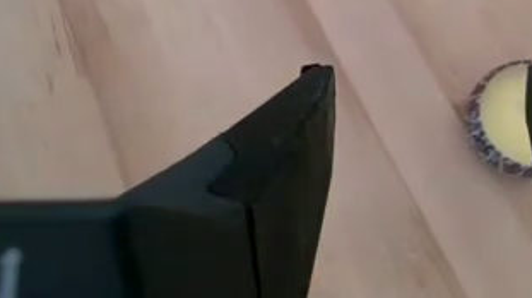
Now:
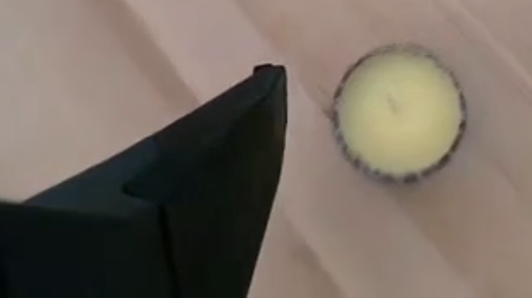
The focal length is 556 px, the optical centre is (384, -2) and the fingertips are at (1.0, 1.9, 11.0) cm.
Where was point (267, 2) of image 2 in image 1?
[416, 7]
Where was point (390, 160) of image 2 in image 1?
[513, 152]
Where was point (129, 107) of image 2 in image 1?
[284, 68]
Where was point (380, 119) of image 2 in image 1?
[510, 117]
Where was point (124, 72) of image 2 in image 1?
[288, 38]
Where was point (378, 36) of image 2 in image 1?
[509, 54]
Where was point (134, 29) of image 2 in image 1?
[301, 5]
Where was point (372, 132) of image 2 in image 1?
[502, 126]
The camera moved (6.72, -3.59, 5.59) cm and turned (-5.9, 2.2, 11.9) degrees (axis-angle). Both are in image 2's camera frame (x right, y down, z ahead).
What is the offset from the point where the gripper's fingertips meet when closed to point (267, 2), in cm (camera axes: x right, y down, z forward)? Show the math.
Match in image 1: (416, 7)
Lens distortion: small
Without the rotation = (416, 7) rotated by (5.9, -2.2, -11.9) degrees = (390, -55)
Shift in x = 390 - 267 = 123 px
Pixels from centre = 390 - 384 = 6 px
Depth = (focal length × move right - pixels from centre × move ahead) / shift = (556 × 6.72 - 6 × 5.59) / 123 = (3736.32 - 33.54) / 123 = 3702.78 / 123 = 30.1 cm
Right of the camera = (x - centre x) × depth / focal length = (267 - 384) × 30.1 / 556 = -6.3 cm
Down from the camera = (y - centre y) × depth / focal length = (2 - (-2)) × 30.1 / 556 = 0.2 cm
From the fingertips = (right, down, depth) - fingertips = (-6.3, 0.2, 30.1) - (1.0, 1.9, 11.0) = (-7.3, -1.7, 19.1) cm
Between the fingers? no
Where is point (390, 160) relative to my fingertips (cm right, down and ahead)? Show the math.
Match in image 1: (513, 152)
Lens distortion: small
Without the rotation = (513, 152) rotated by (5.9, -2.2, -11.9) degrees = (511, 65)
Shift in x = 511 - 390 = 121 px
Pixels from centre = 511 - 384 = 127 px
Depth = (focal length × move right - pixels from centre × move ahead) / shift = (556 × 6.72 - 127 × 5.59) / 121 = (3736.32 - 709.93) / 121 = 3026.39 / 121 = 25.0 cm
Right of the camera = (x - centre x) × depth / focal length = (390 - 384) × 25.0 / 556 = 0.3 cm
Down from the camera = (y - centre y) × depth / focal length = (160 - (-2)) × 25.0 / 556 = 7.3 cm
From the fingertips = (right, down, depth) - fingertips = (0.3, 7.3, 25.0) - (1.0, 1.9, 11.0) = (-0.7, 5.4, 14.0) cm
Between the fingers? no
